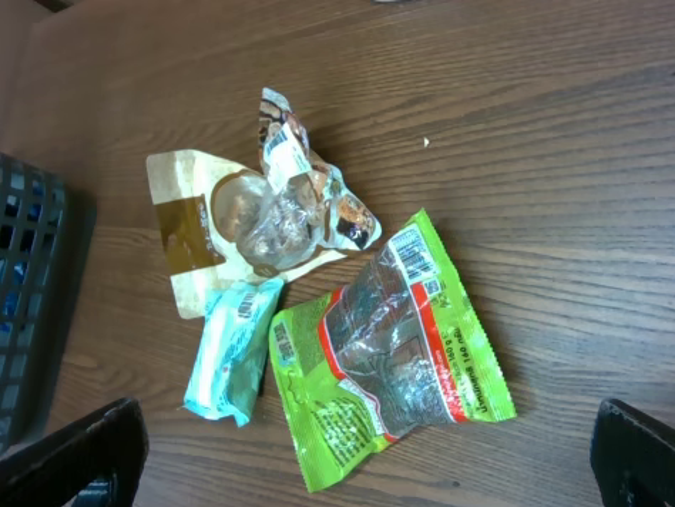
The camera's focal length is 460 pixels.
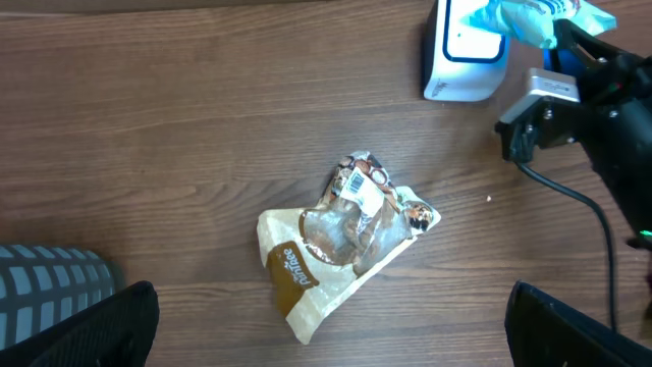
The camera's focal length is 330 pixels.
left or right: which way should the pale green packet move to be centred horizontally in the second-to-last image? Right.
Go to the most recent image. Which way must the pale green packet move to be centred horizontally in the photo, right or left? Left.
